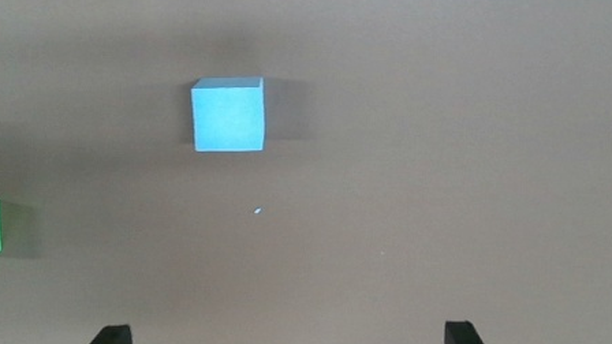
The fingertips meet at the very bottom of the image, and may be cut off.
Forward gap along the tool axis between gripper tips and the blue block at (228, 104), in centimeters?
approximately 31.6 cm
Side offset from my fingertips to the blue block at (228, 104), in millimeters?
71 mm to the left
